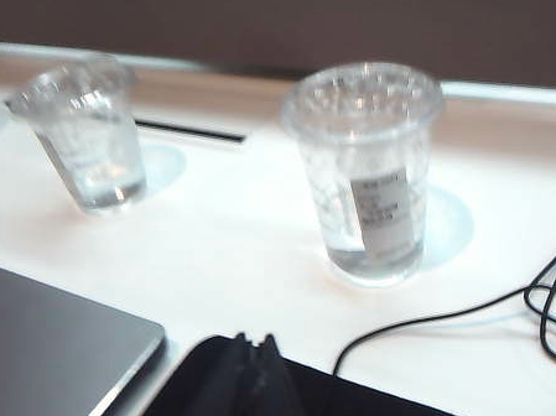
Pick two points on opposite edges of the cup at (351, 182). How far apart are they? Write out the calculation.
Actual span ≈ 13.8 cm
Endpoints: (339, 272), (368, 64)
Span in the image = √((368 - 339)² + (272 - 64)²) = 210 px
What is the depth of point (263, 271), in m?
0.39
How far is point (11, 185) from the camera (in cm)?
54.1
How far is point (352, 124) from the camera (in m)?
0.31
